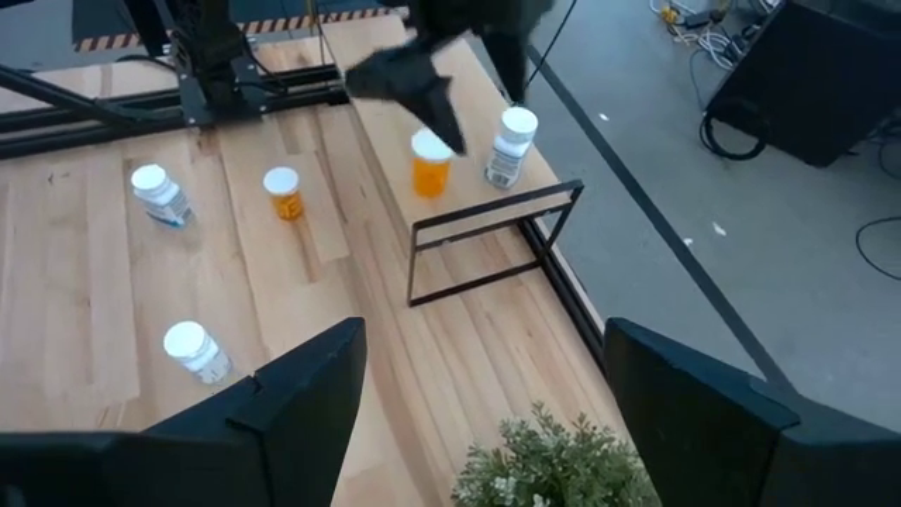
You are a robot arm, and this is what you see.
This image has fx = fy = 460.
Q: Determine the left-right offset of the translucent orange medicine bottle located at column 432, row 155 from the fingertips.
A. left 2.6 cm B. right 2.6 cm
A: A. left 2.6 cm
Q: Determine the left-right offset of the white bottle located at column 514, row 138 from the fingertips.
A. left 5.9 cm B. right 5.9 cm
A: B. right 5.9 cm
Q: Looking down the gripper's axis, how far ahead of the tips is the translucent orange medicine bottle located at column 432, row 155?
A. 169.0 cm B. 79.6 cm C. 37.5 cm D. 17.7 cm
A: C. 37.5 cm
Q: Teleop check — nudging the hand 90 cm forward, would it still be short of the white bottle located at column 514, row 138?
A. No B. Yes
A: A. No
